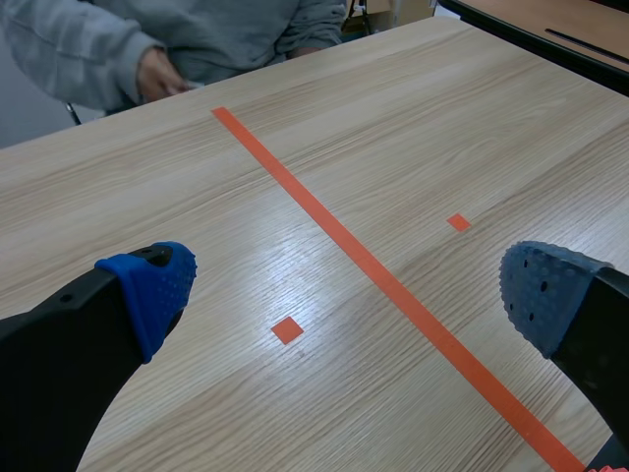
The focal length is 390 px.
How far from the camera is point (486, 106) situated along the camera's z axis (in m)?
0.509

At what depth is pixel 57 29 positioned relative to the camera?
1.686ft

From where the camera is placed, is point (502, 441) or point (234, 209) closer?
point (502, 441)

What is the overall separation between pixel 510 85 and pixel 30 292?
0.625m

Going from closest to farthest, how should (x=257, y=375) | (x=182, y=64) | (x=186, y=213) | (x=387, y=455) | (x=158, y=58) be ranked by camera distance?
1. (x=387, y=455)
2. (x=257, y=375)
3. (x=186, y=213)
4. (x=158, y=58)
5. (x=182, y=64)

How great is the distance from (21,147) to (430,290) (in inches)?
18.76

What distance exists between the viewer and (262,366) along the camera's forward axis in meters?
0.296

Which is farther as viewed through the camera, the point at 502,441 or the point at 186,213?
the point at 186,213

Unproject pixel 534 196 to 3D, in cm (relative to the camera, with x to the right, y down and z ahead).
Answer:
(23.2, -5.0, 41.2)

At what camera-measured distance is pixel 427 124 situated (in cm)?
47.7

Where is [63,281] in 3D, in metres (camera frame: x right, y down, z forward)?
(-0.222, 0.034, 0.333)

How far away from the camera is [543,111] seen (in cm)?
51.2

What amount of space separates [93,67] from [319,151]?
0.359 meters

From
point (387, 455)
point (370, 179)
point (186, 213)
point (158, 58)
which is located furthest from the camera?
point (158, 58)

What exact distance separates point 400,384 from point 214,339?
0.486 feet

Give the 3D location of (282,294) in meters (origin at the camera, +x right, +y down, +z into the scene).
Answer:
(-0.030, 0.044, 0.334)

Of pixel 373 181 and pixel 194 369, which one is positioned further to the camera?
pixel 373 181

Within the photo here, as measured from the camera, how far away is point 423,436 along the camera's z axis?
0.270 m

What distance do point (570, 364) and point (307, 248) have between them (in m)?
0.284

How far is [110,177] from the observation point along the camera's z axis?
41.1 cm

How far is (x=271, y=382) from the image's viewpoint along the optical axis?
28.9 centimetres

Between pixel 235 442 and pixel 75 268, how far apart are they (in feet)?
0.695

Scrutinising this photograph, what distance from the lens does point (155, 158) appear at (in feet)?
1.408
